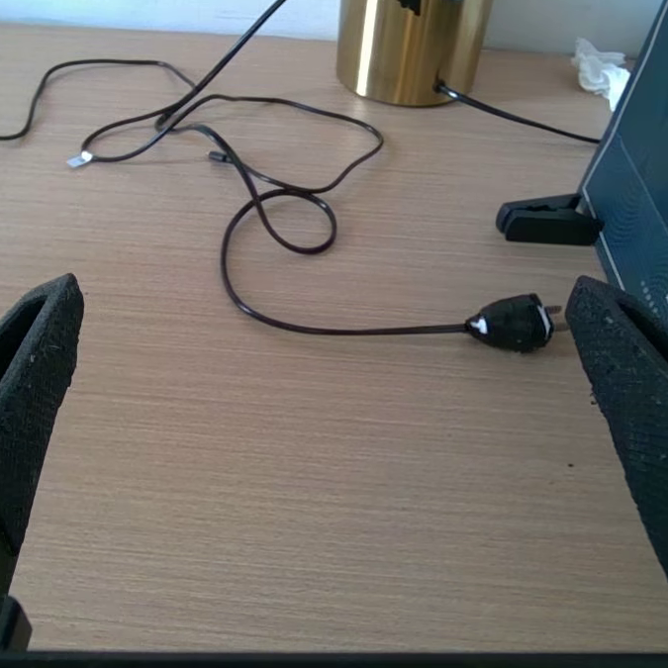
gripper aperture needed for the black plug at (513, 325)? Answer in cm. Format: JSON
Answer: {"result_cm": 3.0}
How far from the camera would you say the black plug at (513, 325) is? Answer in cm. Format: JSON
Answer: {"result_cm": 35.3}
The black plug at (513, 325), length end to end? Answer in cm. Format: JSON
Answer: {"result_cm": 4.9}
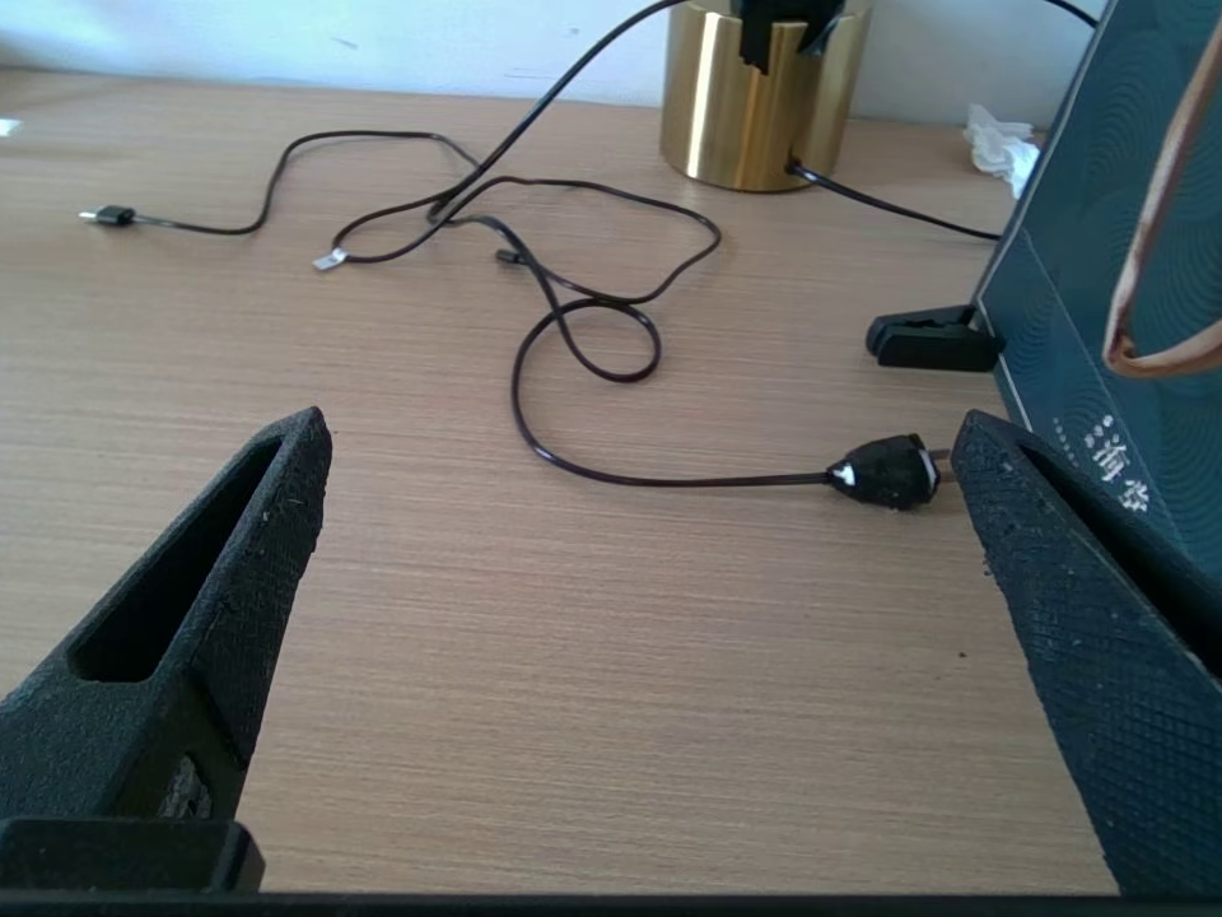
gripper aperture needed for the small black plug at (884, 475)? Answer in cm. Format: JSON
Answer: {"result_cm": 3.0}
How far from the camera would you say the small black plug at (884, 475) is? Answer in cm. Format: JSON
Answer: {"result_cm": 35.4}
The small black plug at (884, 475), length end to end? Answer in cm. Format: JSON
Answer: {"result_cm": 4.3}
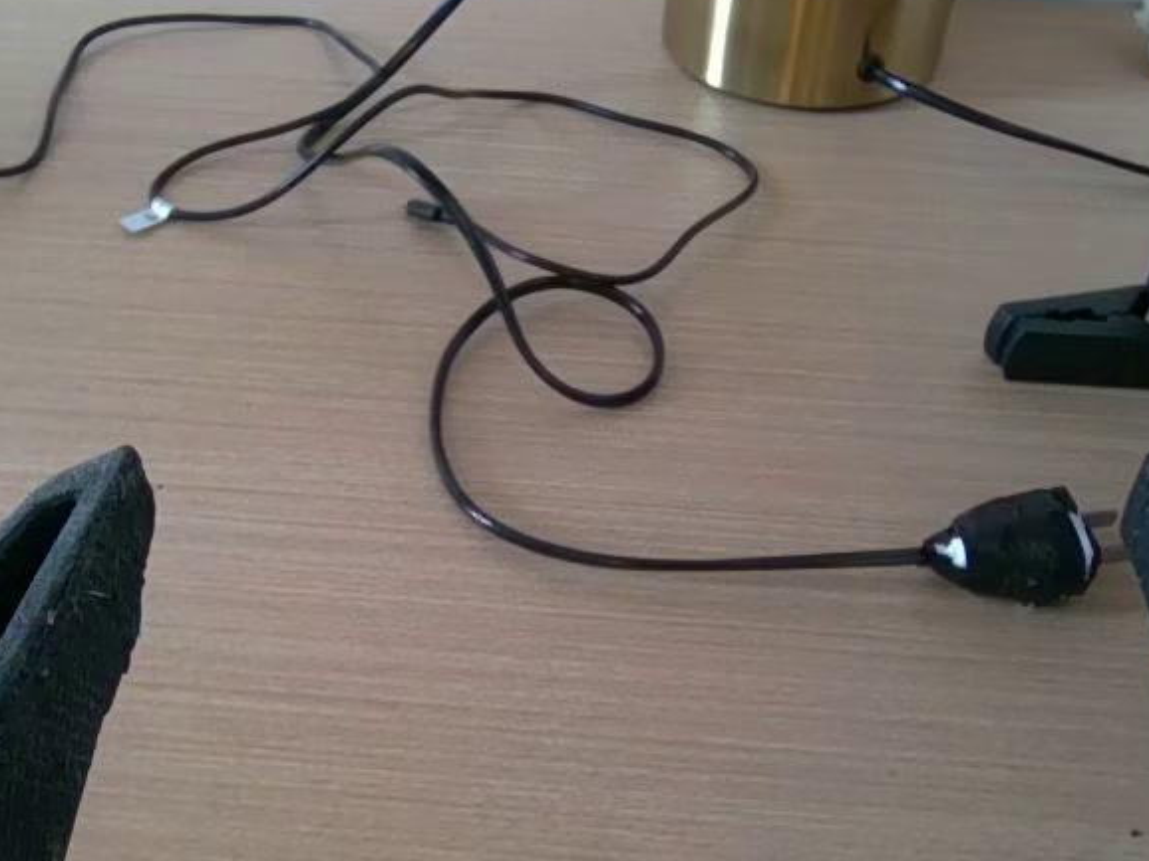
How far from the camera would you say the small black plug at (1016, 549) is? Answer in cm. Format: JSON
Answer: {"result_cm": 35.4}
